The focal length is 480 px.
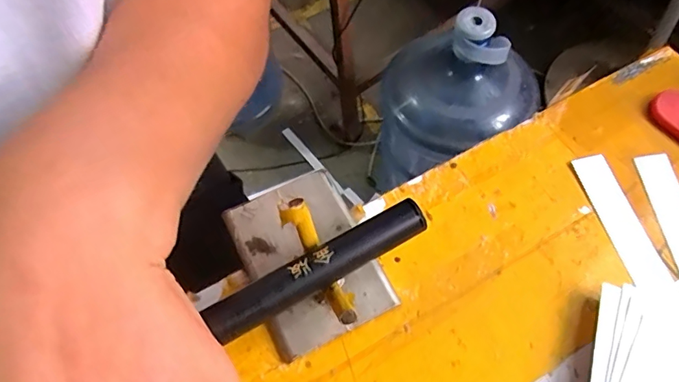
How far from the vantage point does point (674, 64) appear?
285 millimetres

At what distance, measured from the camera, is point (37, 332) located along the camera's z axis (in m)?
0.138

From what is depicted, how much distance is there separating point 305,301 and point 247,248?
3.9 cm

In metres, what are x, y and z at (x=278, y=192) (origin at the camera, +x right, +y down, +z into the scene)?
(-0.030, 0.001, 0.250)

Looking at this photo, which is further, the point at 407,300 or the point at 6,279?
the point at 407,300

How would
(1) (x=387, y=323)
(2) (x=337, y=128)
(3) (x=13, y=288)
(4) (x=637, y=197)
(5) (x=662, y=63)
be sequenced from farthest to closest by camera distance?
(2) (x=337, y=128), (5) (x=662, y=63), (4) (x=637, y=197), (1) (x=387, y=323), (3) (x=13, y=288)

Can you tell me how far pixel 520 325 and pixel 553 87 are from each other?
3.611ft

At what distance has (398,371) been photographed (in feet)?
0.691

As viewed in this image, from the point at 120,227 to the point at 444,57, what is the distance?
2.236ft

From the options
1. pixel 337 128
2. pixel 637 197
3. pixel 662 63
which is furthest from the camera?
pixel 337 128

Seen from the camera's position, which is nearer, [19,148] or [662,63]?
[19,148]

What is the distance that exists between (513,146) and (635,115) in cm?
7.8

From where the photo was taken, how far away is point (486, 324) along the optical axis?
0.217 m

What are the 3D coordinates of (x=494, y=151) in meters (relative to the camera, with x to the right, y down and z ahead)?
(0.087, -0.022, 0.262)

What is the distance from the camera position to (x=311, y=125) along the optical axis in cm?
115.1

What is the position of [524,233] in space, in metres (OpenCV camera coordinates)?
(0.095, 0.021, 0.237)

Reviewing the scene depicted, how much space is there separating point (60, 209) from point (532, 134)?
22.6 cm

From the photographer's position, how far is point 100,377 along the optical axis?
14.1cm

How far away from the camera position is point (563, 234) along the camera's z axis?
236 mm

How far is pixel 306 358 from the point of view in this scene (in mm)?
215

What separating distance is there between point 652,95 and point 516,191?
0.108 m

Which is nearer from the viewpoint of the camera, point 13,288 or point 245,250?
point 13,288

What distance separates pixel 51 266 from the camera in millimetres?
143
